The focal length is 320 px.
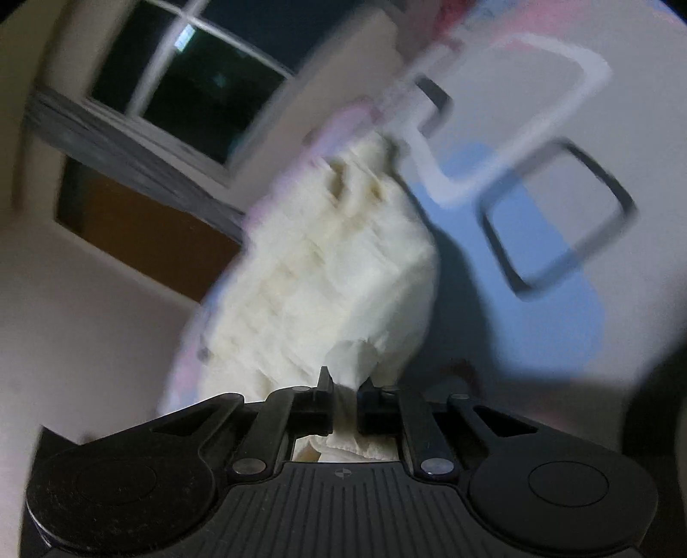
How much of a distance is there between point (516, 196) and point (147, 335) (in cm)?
278.1

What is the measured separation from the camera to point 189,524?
3.8 cm

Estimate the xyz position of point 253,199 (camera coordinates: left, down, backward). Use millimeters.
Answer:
(667, -683, -2098)

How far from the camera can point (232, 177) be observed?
199.0 centimetres

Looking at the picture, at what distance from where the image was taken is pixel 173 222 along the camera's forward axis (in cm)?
208.4

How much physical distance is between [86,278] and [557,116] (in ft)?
9.91

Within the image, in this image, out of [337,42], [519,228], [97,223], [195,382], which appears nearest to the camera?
[519,228]

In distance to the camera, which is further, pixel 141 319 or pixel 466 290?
pixel 141 319

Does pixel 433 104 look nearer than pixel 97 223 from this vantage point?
Yes

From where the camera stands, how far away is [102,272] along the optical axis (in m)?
2.17

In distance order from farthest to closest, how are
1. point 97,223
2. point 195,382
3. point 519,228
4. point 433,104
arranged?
1. point 97,223
2. point 195,382
3. point 433,104
4. point 519,228

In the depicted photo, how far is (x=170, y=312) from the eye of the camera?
2.54 metres

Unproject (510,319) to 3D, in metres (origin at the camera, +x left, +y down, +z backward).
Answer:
(-0.104, 0.014, -0.187)

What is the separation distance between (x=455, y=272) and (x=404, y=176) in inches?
7.29

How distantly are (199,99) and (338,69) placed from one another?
0.90 meters

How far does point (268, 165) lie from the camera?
1950mm

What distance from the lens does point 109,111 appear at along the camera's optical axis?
144.6 cm

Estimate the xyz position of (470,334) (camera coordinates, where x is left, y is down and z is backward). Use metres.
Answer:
(-0.084, 0.025, -0.209)

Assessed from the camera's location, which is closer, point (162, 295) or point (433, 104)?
point (433, 104)

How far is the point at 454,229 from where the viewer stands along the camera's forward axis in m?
0.27

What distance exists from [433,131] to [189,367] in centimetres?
85.5

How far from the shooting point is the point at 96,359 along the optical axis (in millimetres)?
1878

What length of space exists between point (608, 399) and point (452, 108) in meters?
0.39
